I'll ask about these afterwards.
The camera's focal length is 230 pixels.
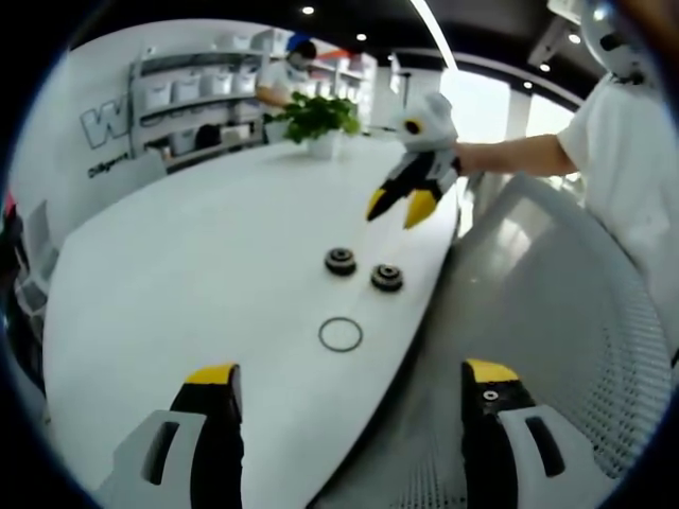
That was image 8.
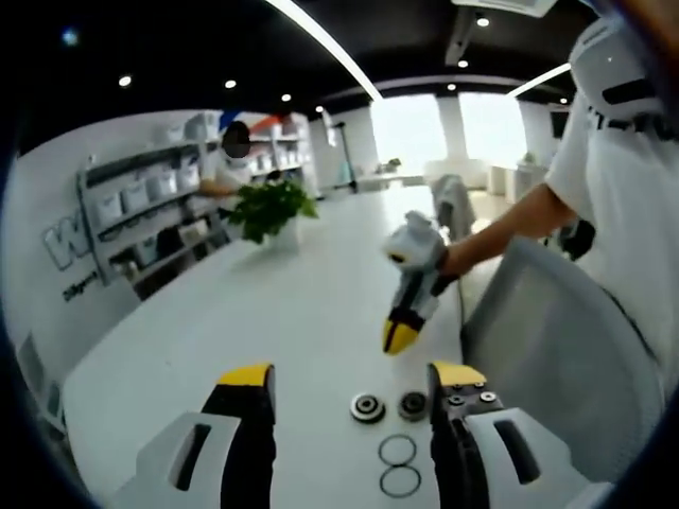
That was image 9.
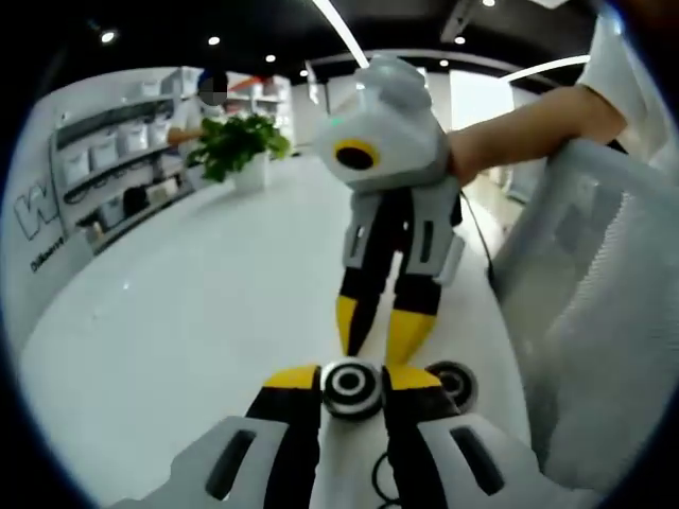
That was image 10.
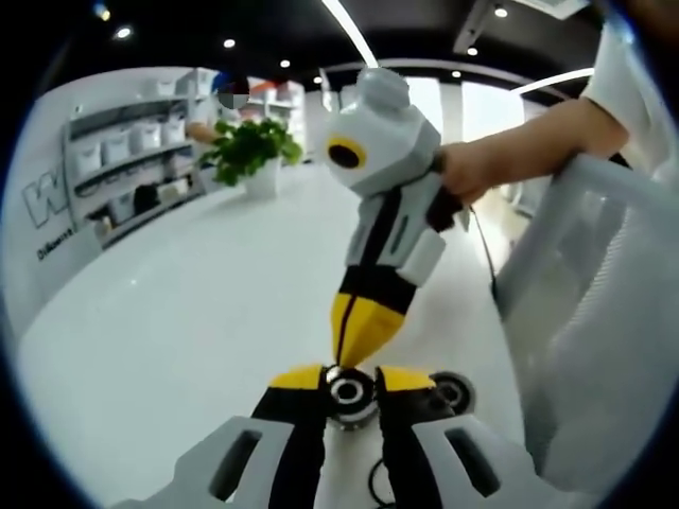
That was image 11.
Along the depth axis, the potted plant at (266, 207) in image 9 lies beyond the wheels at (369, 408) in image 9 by 541 mm.
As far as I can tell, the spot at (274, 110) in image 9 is 3487 mm from the camera.
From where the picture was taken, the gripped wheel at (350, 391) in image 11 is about 125 mm away.
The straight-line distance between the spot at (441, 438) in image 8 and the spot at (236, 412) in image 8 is 169 mm.
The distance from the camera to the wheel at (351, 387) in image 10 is 119 mm.
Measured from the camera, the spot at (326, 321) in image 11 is 207 mm away.
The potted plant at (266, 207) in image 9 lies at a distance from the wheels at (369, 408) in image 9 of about 731 mm.
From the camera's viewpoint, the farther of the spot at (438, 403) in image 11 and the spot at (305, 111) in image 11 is the spot at (305, 111) in image 11.
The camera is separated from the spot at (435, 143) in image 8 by 249 mm.
